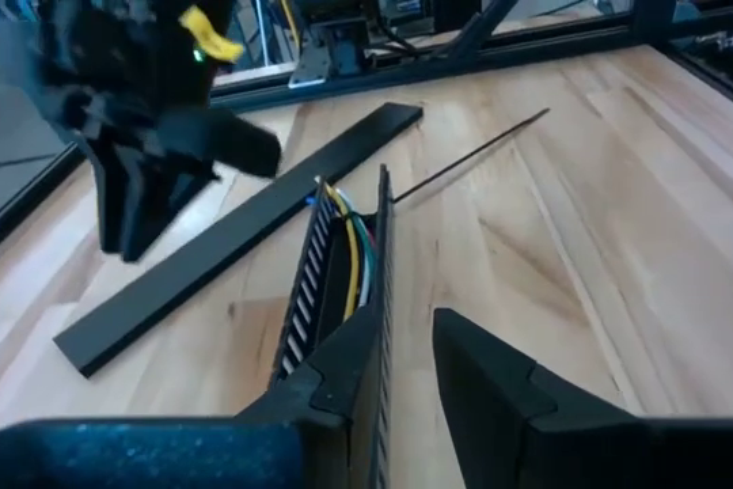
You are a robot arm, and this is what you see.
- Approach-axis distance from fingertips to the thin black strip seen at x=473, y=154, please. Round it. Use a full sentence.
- The axial distance from the jaws to the thin black strip seen at x=473, y=154 is 0.31 m.
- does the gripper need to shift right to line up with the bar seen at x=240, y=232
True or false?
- False.
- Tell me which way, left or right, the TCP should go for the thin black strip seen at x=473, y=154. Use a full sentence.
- Measured against the claw, the thin black strip seen at x=473, y=154 lies right.
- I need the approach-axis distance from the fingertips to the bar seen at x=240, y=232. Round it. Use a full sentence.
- Looking down the gripper's axis, the fingertips are behind the bar seen at x=240, y=232 by 0.26 m.
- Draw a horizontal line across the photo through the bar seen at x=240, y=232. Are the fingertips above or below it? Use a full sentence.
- In the photo, the fingertips are below the bar seen at x=240, y=232.
